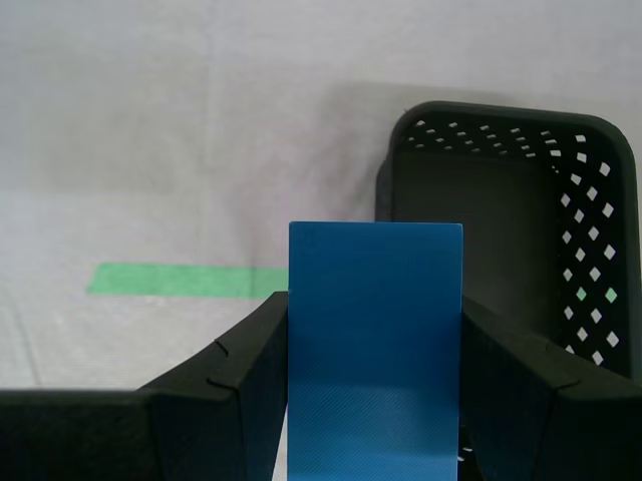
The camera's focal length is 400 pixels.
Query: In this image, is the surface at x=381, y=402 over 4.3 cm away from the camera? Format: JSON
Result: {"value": true}
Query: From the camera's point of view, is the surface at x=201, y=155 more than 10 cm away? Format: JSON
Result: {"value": true}
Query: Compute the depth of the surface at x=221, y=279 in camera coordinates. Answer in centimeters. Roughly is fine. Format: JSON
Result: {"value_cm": 24}
